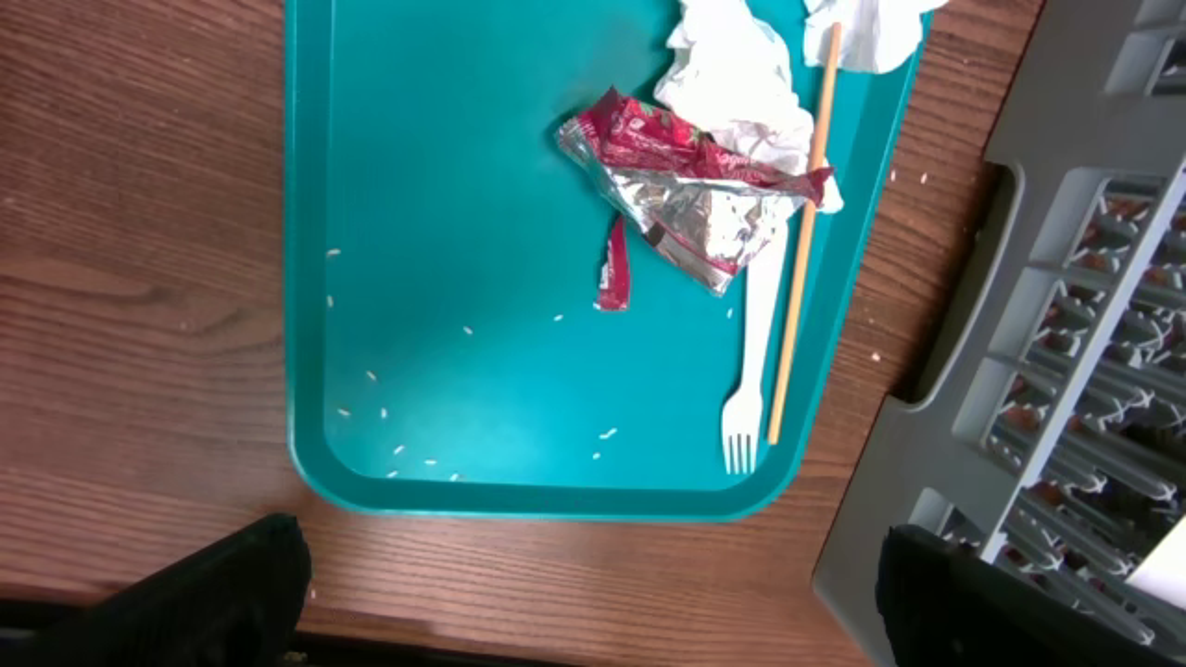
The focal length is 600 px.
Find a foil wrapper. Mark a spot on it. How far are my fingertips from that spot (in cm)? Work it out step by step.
Where the fingertips would meet: pixel (589, 548), depth ≈ 9.5 cm
Foil wrapper: pixel (734, 206), depth ≈ 30.4 cm
Forward = object depth - fingertip depth = 30.4 - 9.5 = 20.9 cm
Right of the fingertips ≈ 7.1 cm
Down from the fingertips ≈ -9.9 cm
Distance = √(forward² + right² + down²) = √(20.9² + 7.1² + (-9.9)²) = 24.2 cm
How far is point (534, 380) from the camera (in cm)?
34.4
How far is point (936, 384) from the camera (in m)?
0.360
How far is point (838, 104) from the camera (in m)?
0.322
